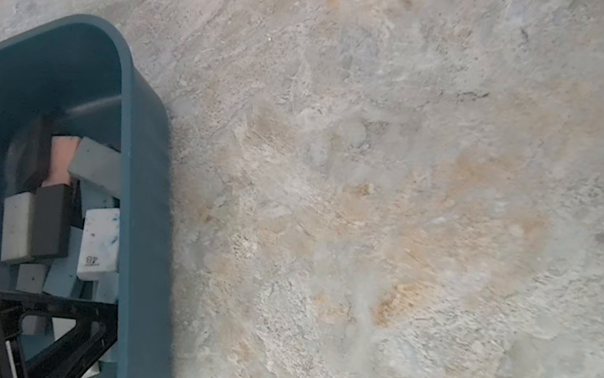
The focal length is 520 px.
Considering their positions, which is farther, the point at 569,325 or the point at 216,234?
the point at 216,234

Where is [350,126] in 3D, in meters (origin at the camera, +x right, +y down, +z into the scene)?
(0.025, -0.030, 0.307)

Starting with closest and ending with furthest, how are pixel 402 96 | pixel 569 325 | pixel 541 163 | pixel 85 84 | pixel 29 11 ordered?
pixel 569 325 < pixel 541 163 < pixel 402 96 < pixel 85 84 < pixel 29 11

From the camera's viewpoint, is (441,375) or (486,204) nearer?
(441,375)

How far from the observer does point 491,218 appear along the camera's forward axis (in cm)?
26.9

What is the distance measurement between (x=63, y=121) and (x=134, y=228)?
0.509 ft

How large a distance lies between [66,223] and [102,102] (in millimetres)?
86

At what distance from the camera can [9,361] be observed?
0.202 metres

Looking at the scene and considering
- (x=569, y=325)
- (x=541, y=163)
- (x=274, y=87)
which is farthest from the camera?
(x=274, y=87)

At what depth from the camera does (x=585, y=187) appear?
26.2 centimetres

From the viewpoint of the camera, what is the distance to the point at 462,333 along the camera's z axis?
0.254m

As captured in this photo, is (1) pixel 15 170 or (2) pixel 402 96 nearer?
(2) pixel 402 96

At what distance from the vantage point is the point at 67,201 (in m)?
0.325

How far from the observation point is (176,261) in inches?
12.26

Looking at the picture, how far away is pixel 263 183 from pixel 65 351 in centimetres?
14.1

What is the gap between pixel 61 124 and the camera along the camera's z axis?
0.367m

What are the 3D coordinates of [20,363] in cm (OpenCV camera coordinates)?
(-12.8, 7.3, 21.3)

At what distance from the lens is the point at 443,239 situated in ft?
0.893

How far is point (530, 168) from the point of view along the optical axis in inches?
10.71

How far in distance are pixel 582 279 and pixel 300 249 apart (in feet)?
0.443

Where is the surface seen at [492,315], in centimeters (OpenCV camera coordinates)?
(8.9, 5.8, 25.3)

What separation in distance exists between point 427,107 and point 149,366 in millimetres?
195

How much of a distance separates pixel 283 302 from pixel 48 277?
0.520 ft
